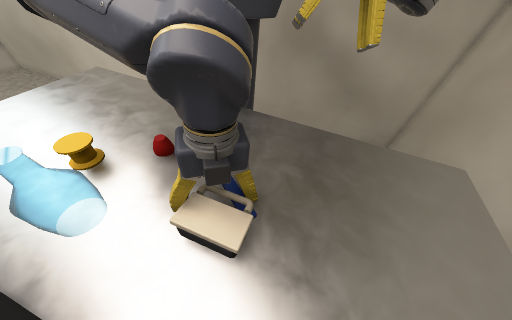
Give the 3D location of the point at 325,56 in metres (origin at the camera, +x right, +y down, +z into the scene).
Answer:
(0.431, -0.642, 1.140)

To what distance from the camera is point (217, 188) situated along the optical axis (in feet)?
1.017

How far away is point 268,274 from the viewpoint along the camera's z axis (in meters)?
0.272

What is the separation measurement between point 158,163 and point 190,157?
8.87 inches

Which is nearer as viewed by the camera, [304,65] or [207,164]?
[207,164]

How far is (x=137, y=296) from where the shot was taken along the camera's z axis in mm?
243

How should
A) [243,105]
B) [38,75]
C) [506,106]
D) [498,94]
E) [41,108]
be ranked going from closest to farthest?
1. [243,105]
2. [41,108]
3. [506,106]
4. [498,94]
5. [38,75]

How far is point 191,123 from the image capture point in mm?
182

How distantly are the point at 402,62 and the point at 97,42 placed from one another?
4.464 feet

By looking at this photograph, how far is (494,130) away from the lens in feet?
2.152

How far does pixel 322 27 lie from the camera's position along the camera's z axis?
3.446 ft

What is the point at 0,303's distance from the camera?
7.77 inches

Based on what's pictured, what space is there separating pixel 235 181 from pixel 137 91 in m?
0.478

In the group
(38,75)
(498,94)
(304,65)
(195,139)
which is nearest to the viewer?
(195,139)

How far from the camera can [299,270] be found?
278 millimetres

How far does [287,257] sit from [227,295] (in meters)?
0.102

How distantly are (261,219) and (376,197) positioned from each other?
24.8 cm

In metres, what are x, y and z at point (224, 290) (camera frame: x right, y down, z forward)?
(-0.044, 0.181, 0.254)

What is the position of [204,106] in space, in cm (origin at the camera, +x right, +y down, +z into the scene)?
(-4.7, -4.9, 16.8)

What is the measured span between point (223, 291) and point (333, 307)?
5.99 inches

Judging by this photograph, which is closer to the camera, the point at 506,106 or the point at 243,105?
the point at 243,105

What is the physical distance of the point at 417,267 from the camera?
11.60 inches

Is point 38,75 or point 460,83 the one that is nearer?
point 460,83
